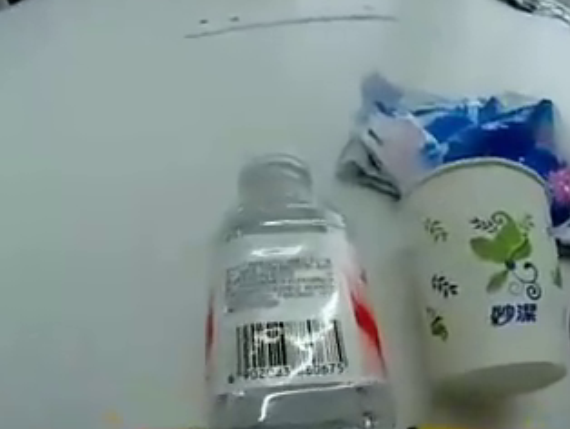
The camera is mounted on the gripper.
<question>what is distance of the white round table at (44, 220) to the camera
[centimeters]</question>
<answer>~19.2 cm</answer>
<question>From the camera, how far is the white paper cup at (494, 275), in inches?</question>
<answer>~4.5 in</answer>
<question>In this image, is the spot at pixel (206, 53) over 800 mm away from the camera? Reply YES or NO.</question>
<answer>NO</answer>
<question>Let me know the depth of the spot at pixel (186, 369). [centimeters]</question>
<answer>~14.2 cm</answer>
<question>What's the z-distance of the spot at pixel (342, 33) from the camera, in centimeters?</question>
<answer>~39.4 cm</answer>
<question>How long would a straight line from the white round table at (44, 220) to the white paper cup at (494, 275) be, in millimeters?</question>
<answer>~225 mm</answer>
